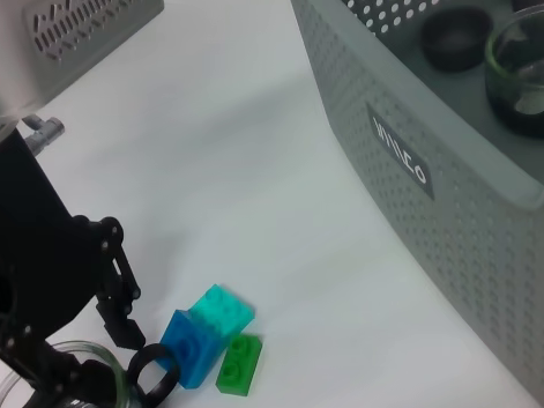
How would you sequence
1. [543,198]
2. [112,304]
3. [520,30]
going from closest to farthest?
1. [543,198]
2. [112,304]
3. [520,30]

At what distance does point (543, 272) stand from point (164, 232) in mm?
277

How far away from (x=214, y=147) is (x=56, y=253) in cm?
20.8

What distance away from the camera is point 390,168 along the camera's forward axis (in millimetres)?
340

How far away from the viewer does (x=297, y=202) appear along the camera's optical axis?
0.45 meters

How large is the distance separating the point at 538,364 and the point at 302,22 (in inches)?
8.63

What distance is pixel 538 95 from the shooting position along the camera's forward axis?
1.297 feet

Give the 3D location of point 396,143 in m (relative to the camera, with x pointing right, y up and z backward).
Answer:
(0.055, 0.027, -0.310)

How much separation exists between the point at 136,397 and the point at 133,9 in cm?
18.9

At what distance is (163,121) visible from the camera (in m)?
0.54

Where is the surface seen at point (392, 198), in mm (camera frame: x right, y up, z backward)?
(63, 3, -368)

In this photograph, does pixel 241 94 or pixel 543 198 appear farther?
pixel 241 94

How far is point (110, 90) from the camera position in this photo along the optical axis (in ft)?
1.91

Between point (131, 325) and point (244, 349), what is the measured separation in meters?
0.06

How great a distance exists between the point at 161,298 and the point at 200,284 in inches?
1.01

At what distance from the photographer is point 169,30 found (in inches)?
24.27

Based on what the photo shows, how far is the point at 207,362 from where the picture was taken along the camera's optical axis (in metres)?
0.38

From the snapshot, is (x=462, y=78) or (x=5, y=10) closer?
(x=5, y=10)

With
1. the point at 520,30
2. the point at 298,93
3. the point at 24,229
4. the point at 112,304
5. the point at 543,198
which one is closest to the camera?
the point at 543,198

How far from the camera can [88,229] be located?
1.072 ft

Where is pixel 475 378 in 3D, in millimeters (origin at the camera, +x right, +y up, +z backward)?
(99, -85, -339)

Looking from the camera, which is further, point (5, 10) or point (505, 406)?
point (505, 406)

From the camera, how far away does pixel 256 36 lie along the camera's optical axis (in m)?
0.57
